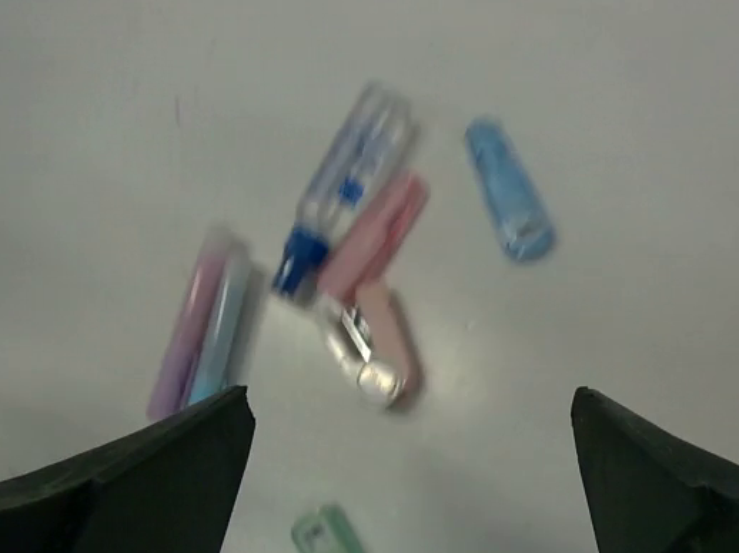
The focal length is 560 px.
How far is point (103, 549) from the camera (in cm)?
8.3
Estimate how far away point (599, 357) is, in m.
0.290
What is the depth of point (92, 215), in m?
0.355
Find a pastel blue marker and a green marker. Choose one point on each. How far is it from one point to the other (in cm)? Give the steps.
Pastel blue marker: pixel (520, 215), depth ≈ 29.9 cm
Green marker: pixel (325, 539), depth ≈ 29.4 cm
Offset across the image ≈ 20.0 cm
Depth offset = 29.9 − 29.4 = 0.5 cm
Distance = √(offset across the image² + depth offset²) = √(20.0² + 0.5²) = 20.0 cm
